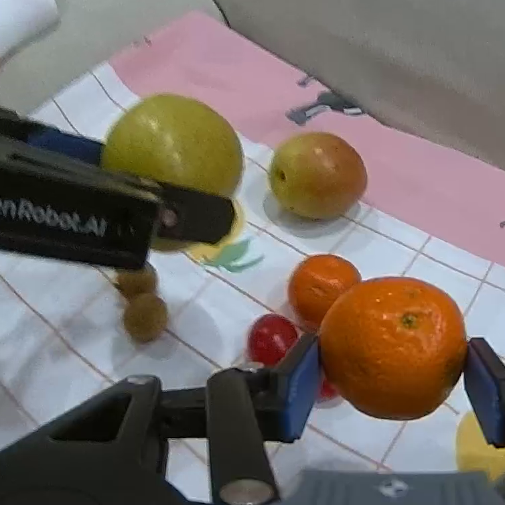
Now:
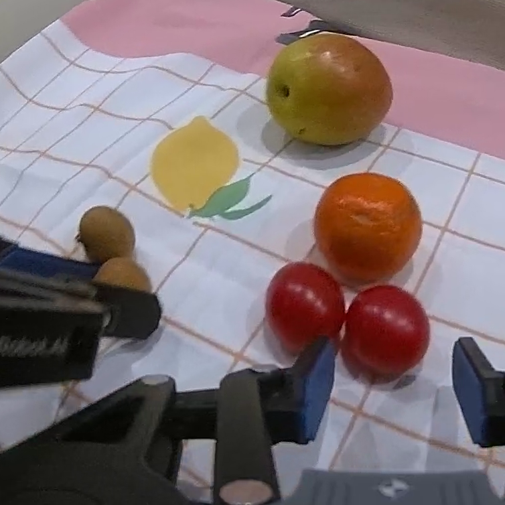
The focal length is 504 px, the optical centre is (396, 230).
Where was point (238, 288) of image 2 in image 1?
[232, 324]
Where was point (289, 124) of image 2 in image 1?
[282, 201]
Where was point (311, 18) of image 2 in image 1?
[320, 89]
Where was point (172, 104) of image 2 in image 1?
hidden
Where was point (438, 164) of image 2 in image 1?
[394, 243]
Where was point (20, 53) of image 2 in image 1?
[72, 89]
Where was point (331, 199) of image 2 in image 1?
[300, 271]
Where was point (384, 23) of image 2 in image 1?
[382, 100]
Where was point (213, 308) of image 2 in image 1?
[212, 336]
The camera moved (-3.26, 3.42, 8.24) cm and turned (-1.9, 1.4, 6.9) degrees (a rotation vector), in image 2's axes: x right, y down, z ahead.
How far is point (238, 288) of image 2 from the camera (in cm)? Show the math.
In image 1: (232, 324)
Lens distortion: too large to triangulate
Estimated depth ≈ 20.2 cm
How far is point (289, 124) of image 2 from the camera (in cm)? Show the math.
In image 1: (282, 201)
Lens distortion: small
With the camera's turn undone = (282, 201) rotated by (1.9, -1.4, -6.9) degrees = (265, 199)
Shift in y = 199 - 124 = 75 px
Pixels from centre = 199 - 230 = -31 px
Depth = (focal length * move down - pixels from centre * move ahead) / shift = (504 * 3.42 - (-31) * 8.24) / 75 = (1723.68 - (-255.44)) / 75 = 1979.12 / 75 = 26.4 cm
